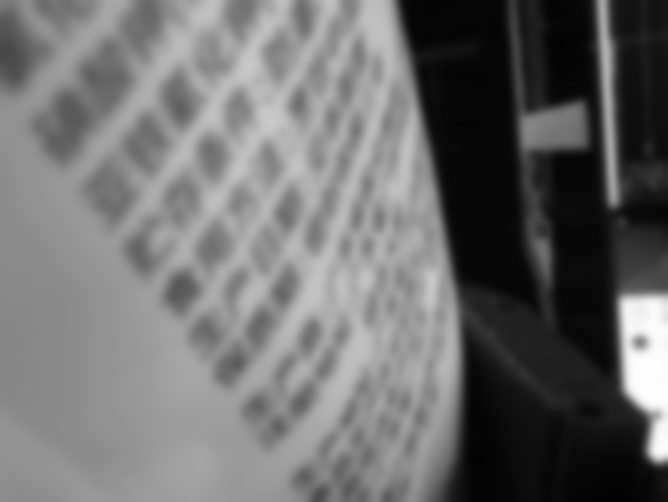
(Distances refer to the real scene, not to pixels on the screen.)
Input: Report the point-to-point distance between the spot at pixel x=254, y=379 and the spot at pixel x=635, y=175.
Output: Roughly 96.9 inches
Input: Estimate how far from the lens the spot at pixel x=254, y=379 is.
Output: Roughly 2.4 inches
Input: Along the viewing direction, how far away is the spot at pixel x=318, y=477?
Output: Roughly 2.8 inches
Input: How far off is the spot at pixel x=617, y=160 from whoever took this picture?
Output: Roughly 93.8 inches
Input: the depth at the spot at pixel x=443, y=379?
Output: Roughly 3.4 inches
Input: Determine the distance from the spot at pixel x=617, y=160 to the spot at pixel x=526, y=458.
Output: Roughly 95.4 inches
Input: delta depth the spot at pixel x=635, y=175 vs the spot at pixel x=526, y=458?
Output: Roughly 90.2 inches
